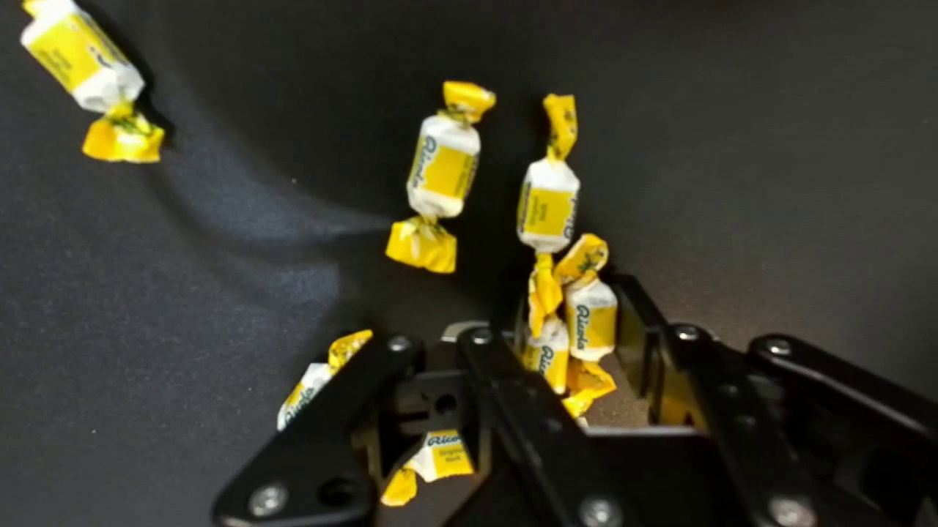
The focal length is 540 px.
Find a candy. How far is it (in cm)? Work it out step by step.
Position in the image: (421, 244)
Edge pixels: (418, 266), (464, 83)
Apparent size = √((464 - 418)² + (266 - 83)²) = 189 px
Real size ≈ 5.2 cm
Distance from the camera = focal length × real size / apparent size = 540 × 5.2 / 189 = 14.9 cm
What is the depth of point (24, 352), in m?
0.161
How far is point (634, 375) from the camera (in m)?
0.160
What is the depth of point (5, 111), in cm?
14.0
